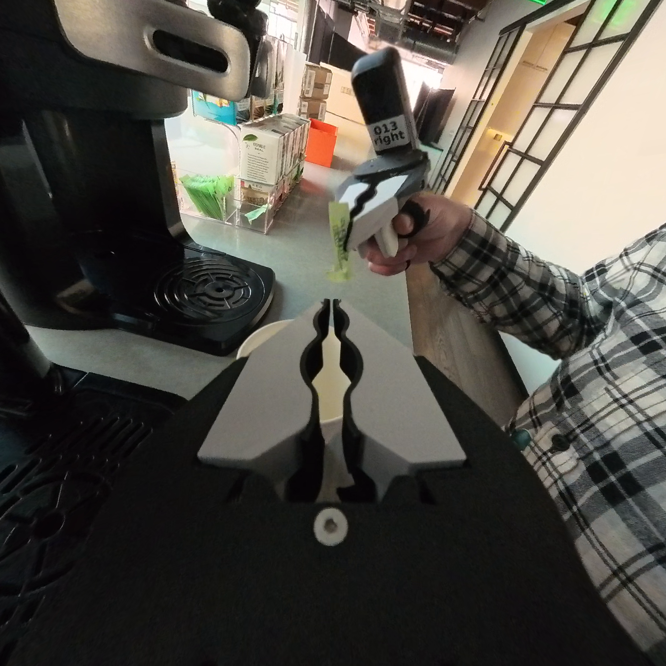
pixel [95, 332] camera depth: 29.0cm
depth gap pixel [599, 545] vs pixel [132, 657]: 13.9cm
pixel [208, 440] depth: 6.8cm
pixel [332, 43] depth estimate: 401.8cm
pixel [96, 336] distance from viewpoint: 28.7cm
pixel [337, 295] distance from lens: 44.7cm
